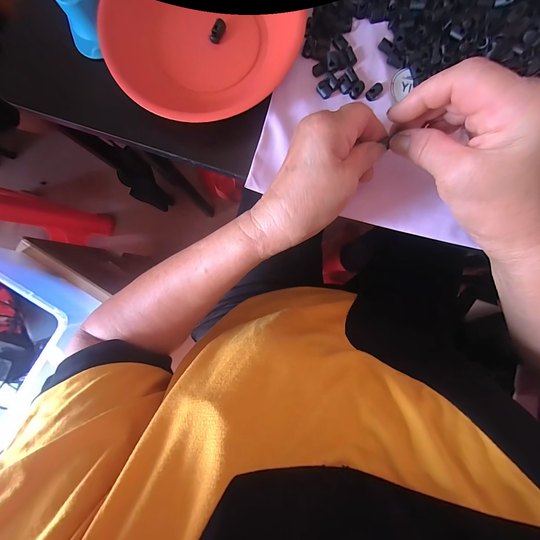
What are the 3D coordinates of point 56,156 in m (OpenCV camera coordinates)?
(-1.035, -0.550, 1.189)

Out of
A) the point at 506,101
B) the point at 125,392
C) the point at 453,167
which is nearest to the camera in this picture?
the point at 506,101

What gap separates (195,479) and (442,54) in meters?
0.393

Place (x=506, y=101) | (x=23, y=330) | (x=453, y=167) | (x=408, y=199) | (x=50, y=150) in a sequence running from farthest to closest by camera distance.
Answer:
1. (x=50, y=150)
2. (x=23, y=330)
3. (x=408, y=199)
4. (x=453, y=167)
5. (x=506, y=101)

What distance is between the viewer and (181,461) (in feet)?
0.440

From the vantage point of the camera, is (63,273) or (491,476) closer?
(491,476)

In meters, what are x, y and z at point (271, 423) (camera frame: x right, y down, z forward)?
(0.001, 0.093, 0.148)

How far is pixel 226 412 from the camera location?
147 mm

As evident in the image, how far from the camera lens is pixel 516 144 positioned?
0.134 m

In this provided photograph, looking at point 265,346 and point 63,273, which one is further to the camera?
point 63,273

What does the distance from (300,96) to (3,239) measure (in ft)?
4.281

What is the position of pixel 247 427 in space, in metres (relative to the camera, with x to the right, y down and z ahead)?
(-0.013, 0.092, 0.144)

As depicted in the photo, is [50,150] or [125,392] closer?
[125,392]

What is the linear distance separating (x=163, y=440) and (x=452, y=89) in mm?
268

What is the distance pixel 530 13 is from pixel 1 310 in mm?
892

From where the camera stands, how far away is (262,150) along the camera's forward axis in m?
0.250

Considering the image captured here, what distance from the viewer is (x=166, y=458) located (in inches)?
5.31

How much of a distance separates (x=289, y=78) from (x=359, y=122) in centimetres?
12.6

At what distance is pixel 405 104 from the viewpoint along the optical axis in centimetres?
17.0

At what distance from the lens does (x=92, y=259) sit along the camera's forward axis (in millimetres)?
630

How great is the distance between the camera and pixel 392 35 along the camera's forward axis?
24.4cm

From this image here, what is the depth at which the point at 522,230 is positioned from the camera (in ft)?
0.515
